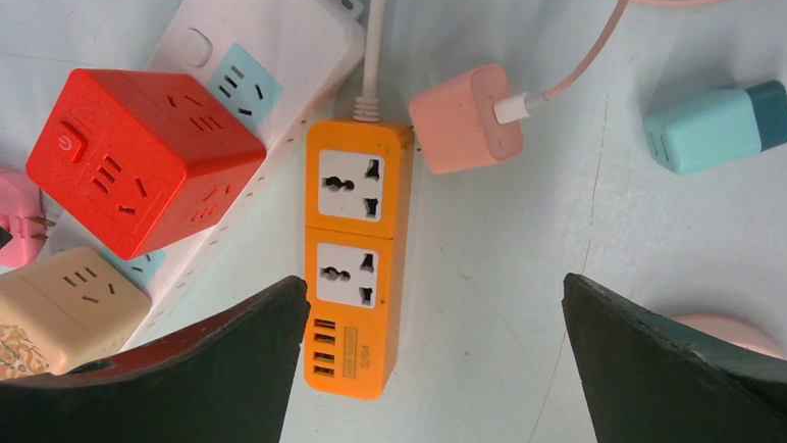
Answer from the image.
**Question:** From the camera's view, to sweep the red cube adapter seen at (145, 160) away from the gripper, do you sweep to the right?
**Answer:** no

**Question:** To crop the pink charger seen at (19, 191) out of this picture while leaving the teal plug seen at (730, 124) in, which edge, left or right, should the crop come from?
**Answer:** left

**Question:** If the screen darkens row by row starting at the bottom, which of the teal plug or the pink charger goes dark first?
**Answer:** the pink charger

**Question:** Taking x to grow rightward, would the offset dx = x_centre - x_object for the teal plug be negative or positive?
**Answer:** negative

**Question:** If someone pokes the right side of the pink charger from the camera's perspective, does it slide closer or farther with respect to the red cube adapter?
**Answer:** farther

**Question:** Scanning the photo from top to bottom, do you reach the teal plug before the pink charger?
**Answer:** yes

